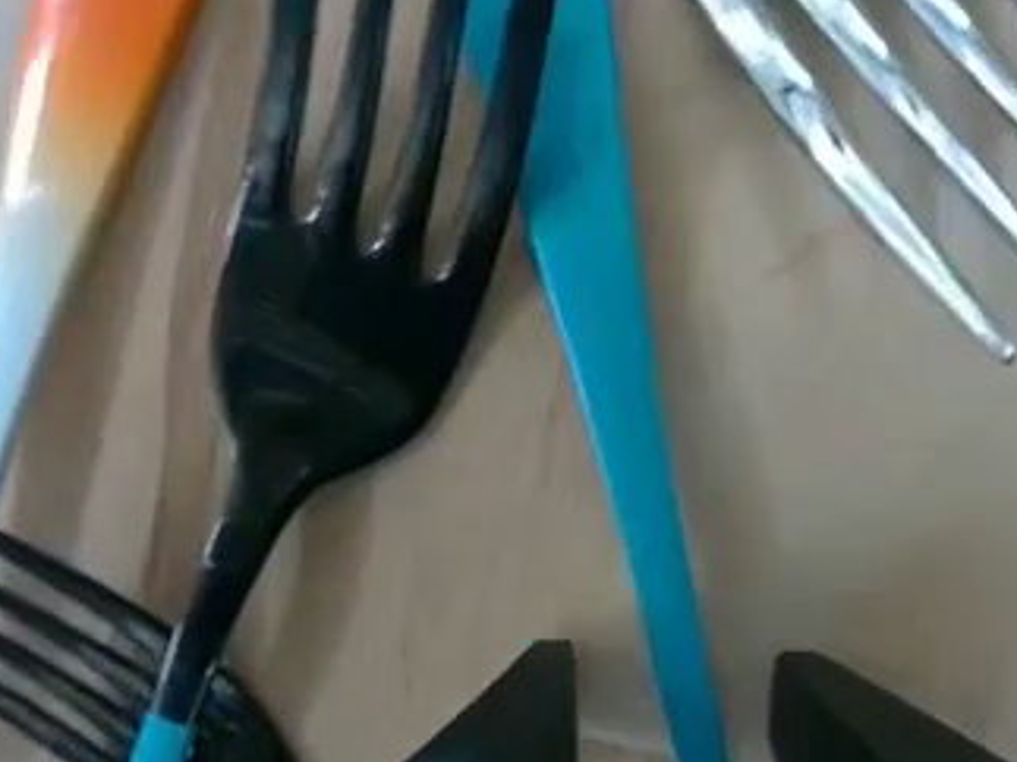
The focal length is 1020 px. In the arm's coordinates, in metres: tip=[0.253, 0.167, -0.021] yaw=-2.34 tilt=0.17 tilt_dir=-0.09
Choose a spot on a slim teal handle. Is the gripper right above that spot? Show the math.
Slim teal handle: at (599, 344)
Spot straight below the gripper: (685, 688)
Offset right in the image ≈ -0.008 m
Offset up in the image ≈ 0.037 m
Image right, in the arm's axes = (cos(yaw), sin(yaw)) = (cos(-2.34), sin(-2.34)) = (-0.696, -0.718)
Image up, in the arm's axes = (-sin(yaw), cos(yaw)) = (0.718, -0.696)
Move = offset right × image right + offset up × image up = -0.008 × (-0.696, -0.718) + 0.037 × (0.718, -0.696) = (0.032, -0.020) m
New position = tip + move = (0.253, 0.167) + (0.032, -0.020) = (0.285, 0.147) m
Distance to move = √(0.032² + (-0.020)²) = 0.038 m
Lined up (within 0.02 m)? 0.038 ≥ 0.02, so no
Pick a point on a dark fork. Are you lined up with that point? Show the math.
Dark fork: at (332, 281)
Spot straight below the gripper: (685, 688)
Offset right in the image ≈ -0.033 m
Offset up in the image ≈ 0.042 m
Image right, in the arm's axes = (cos(yaw), sin(yaw)) = (cos(-2.34), sin(-2.34)) = (-0.696, -0.718)
Image up, in the arm's axes = (-sin(yaw), cos(yaw)) = (0.718, -0.696)
Move = offset right × image right + offset up × image up = -0.033 × (-0.696, -0.718) + 0.042 × (0.718, -0.696) = (0.053, -0.006) m
New position = tip + move = (0.253, 0.167) + (0.053, -0.006) = (0.306, 0.161) m
Distance to move = √(0.053² + (-0.006)²) = 0.053 m
Lined up (within 0.02 m)? 0.053 ≥ 0.02, so no
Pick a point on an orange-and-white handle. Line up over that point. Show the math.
Orange-and-white handle: at (48, 190)
Spot straight below the gripper: (685, 688)
Offset right in the image ≈ -0.060 m
Offset up in the image ≈ 0.052 m
Image right, in the arm's axes = (cos(yaw), sin(yaw)) = (cos(-2.34), sin(-2.34)) = (-0.696, -0.718)
Image up, in the arm's axes = (-sin(yaw), cos(yaw)) = (0.718, -0.696)
Move = offset right × image right + offset up × image up = -0.060 × (-0.696, -0.718) + 0.052 × (0.718, -0.696) = (0.079, 0.007) m
New position = tip + move = (0.253, 0.167) + (0.079, 0.007) = (0.332, 0.174) m
Distance to move = √(0.079² + 0.007²) = 0.079 m
Lined up before the move (within 0.02 m)? 0.079 ≥ 0.02, so no
